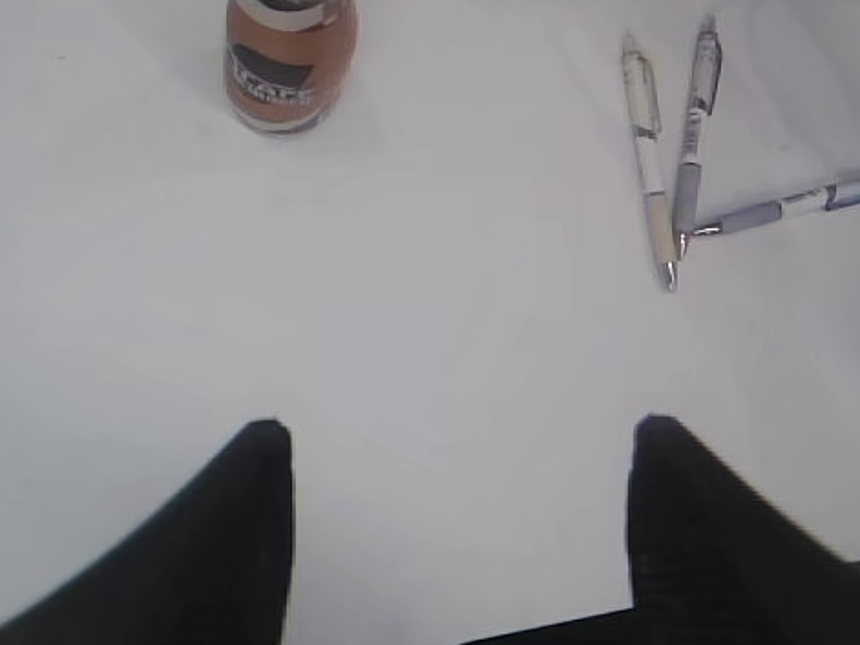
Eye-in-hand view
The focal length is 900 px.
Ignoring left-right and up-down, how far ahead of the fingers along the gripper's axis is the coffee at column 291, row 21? 260 millimetres
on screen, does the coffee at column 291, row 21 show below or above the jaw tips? above
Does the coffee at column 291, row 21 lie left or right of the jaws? left
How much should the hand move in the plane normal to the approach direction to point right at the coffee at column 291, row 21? left by 65 millimetres, up by 29 millimetres
